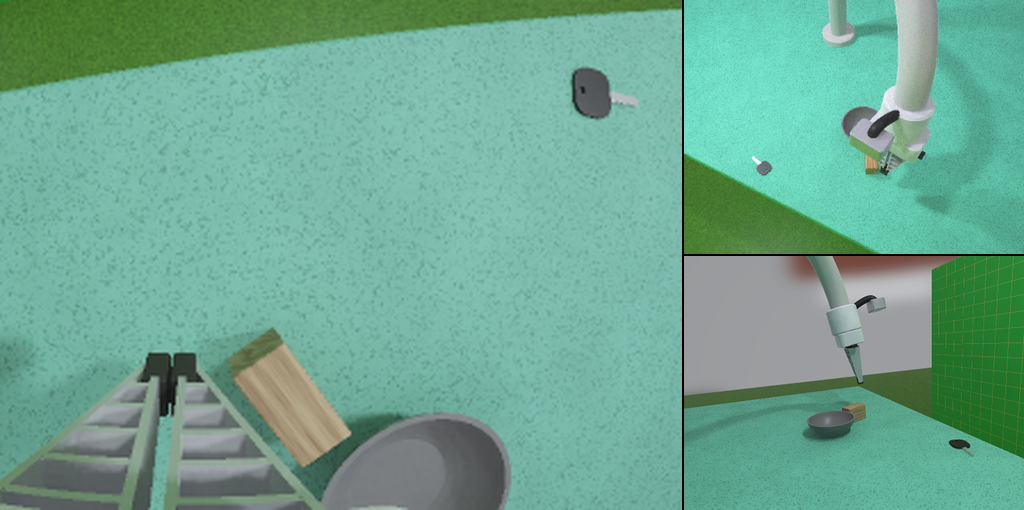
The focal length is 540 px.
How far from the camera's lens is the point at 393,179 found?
9.76 inches

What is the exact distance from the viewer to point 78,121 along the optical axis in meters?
0.211

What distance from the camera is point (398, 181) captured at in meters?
0.249

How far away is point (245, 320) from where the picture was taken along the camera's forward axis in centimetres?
23.5

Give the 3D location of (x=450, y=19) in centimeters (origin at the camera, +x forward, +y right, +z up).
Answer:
(90.8, 21.5, 41.4)

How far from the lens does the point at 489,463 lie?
0.247 metres

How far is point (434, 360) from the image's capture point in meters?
0.259

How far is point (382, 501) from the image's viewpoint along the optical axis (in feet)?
0.831

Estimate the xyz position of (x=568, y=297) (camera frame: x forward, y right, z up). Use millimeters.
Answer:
(277, 124, -27)

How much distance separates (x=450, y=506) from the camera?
0.257 m

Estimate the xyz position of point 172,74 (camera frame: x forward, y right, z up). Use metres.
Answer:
(0.220, -0.074, 0.080)

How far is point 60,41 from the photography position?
0.738 metres
